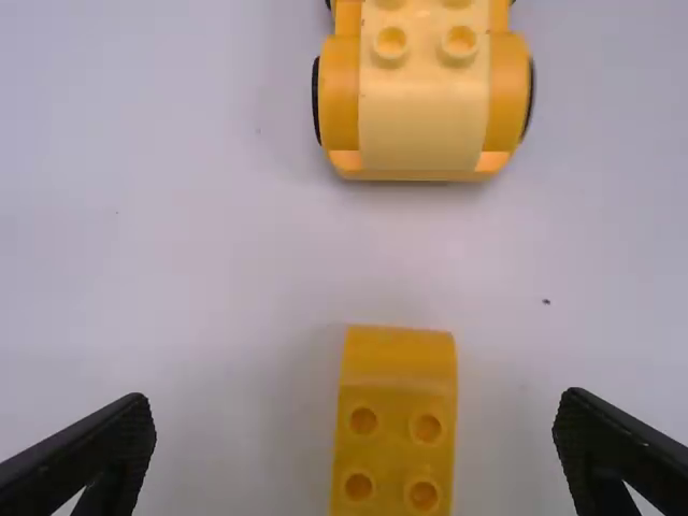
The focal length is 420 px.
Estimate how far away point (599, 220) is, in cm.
13.1
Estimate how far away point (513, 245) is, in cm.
13.2
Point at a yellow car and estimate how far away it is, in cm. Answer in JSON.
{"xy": [421, 113], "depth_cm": 10.5}
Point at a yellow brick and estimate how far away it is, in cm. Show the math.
Pixel: (397, 425)
Edges: (336, 419), (455, 425)
Apparent size = sqrt((455 - 336)**2 + (425 - 419)**2) = 119 px
True size ~ 3.0 cm
Depth = focal length * true size / apparent size = 420 * 3.0 / 119 = 10.6 cm
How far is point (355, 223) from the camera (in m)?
0.137
